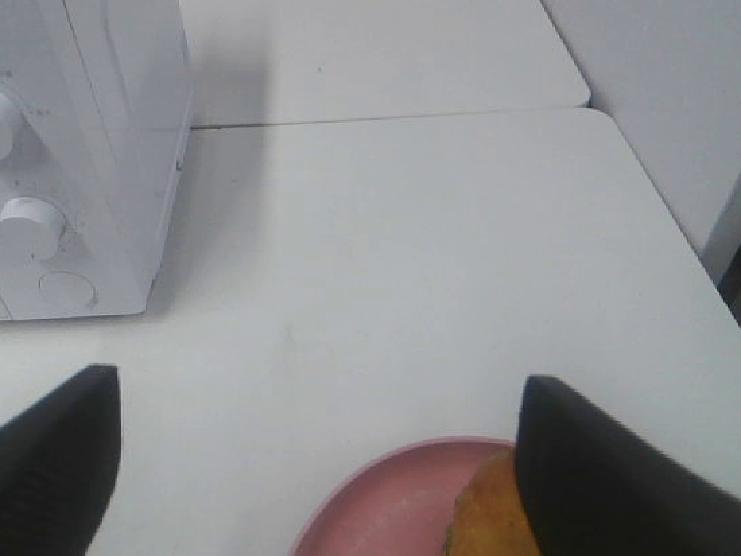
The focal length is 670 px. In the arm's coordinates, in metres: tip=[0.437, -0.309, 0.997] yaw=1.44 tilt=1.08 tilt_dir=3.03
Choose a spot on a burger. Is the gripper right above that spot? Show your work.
Burger: pixel (481, 536)
Spot straight below the gripper: below the picture
Offset right in the picture ≈ 0.060 m
Offset up in the picture ≈ 0.035 m
Picture right, in the arm's axes = (cos(yaw), sin(yaw)) = (cos(1.44), sin(1.44)) = (0.130, 0.991)
Picture up, in the arm's axes = (-sin(yaw), cos(yaw)) = (-0.991, 0.130)
Move = offset right × picture right + offset up × picture up = 0.060 × (0.130, 0.991) + 0.035 × (-0.991, 0.130) = (-0.027, 0.064) m
Goal = tip + move = (0.437, -0.309) + (-0.027, 0.064) = (0.410, -0.245) m
Distance to move = √((-0.027)² + 0.064²) = 0.069 m
Lined up (within 0.02 m)? 0.069 ≥ 0.02, so no
